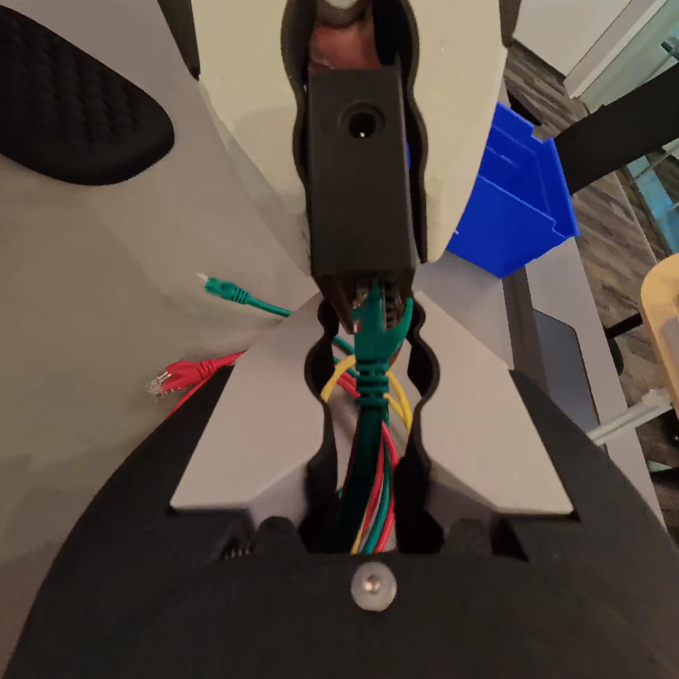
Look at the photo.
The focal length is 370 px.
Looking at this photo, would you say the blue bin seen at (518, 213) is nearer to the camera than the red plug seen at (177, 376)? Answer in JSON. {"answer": false}
